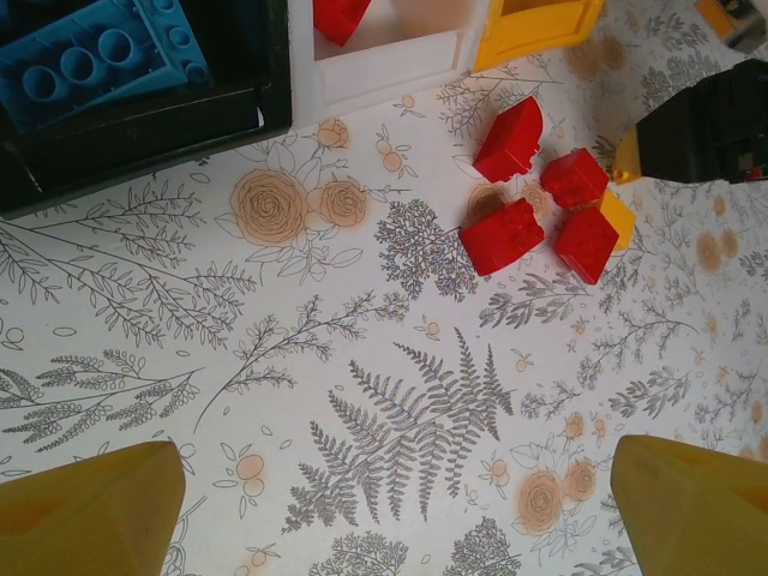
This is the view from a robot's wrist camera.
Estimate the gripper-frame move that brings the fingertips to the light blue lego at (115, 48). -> 10.8 cm left / 7.7 cm up / 13.3 cm forward
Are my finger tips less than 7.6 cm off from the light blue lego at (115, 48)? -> no
